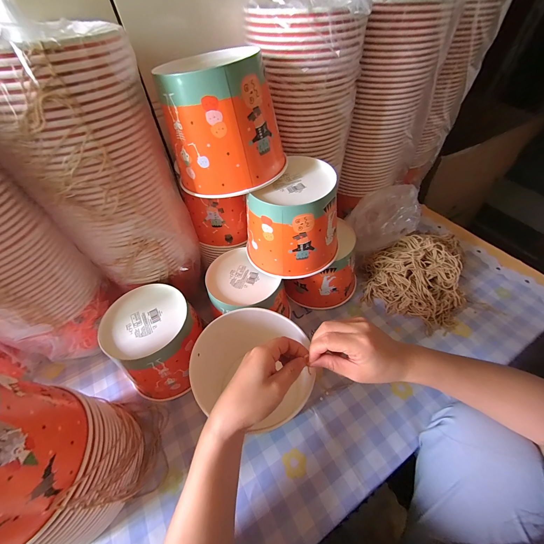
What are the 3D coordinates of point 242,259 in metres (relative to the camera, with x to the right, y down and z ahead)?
(-0.055, -0.023, 0.465)

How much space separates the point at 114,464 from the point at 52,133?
1.264 feet

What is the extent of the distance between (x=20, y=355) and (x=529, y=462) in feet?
2.461

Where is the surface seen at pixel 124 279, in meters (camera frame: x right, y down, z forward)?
(-0.243, 0.012, 0.413)

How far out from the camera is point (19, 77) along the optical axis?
21.1cm

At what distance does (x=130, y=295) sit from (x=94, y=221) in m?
0.141

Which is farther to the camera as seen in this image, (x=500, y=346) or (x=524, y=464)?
(x=500, y=346)

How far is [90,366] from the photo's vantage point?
48.1cm

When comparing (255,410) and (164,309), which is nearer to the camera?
(255,410)

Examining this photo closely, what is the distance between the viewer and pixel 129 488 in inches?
13.52

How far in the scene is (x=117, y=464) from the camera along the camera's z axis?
0.322 meters

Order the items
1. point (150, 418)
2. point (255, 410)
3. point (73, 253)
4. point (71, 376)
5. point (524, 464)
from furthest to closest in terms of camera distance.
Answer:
point (71, 376) → point (150, 418) → point (73, 253) → point (524, 464) → point (255, 410)

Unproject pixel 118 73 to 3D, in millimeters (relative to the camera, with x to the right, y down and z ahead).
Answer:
(-154, -199, 251)

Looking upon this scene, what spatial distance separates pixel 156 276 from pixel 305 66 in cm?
37.9

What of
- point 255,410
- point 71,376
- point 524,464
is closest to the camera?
point 255,410

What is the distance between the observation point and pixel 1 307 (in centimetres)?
31.3

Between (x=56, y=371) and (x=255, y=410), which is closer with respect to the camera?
(x=255, y=410)

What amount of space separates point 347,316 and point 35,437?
484 mm

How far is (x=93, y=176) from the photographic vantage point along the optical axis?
281 mm

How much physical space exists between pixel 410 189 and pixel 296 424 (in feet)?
1.551

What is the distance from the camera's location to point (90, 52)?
23.3 cm

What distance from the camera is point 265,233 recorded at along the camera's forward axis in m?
0.367

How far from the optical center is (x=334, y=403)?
1.378 ft
